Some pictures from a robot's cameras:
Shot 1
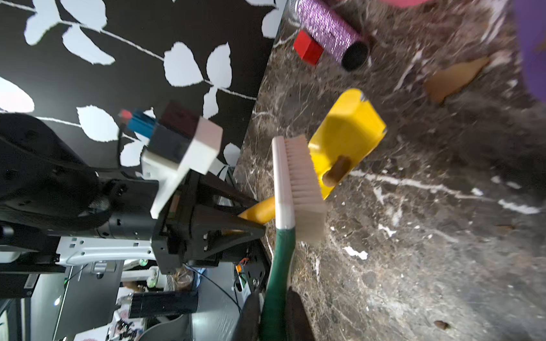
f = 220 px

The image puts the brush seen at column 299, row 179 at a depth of 132 millimetres.
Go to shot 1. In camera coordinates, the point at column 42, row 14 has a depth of 448 millimetres.
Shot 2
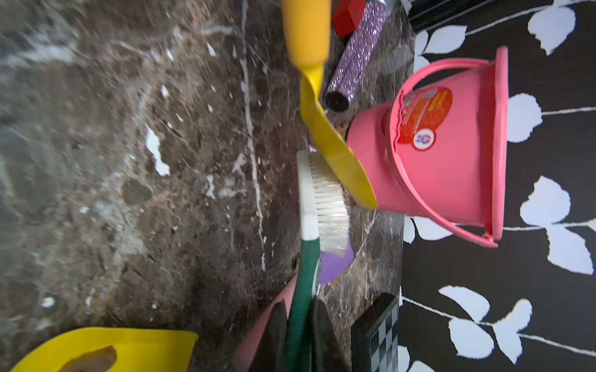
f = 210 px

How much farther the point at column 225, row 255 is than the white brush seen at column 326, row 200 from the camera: 61 millimetres.
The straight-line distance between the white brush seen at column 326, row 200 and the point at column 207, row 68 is 143 millimetres.
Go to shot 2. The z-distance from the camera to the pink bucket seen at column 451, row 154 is 214 millimetres.
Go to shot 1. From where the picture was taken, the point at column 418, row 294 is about 179 millimetres away.
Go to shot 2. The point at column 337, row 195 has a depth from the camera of 129 millimetres.
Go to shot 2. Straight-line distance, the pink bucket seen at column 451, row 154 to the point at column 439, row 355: 530 millimetres.
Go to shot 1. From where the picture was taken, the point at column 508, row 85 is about 157 millimetres away.
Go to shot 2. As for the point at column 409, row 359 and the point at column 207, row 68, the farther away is the point at column 409, row 359.
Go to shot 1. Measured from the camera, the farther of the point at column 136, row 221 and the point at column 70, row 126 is the point at column 70, row 126.
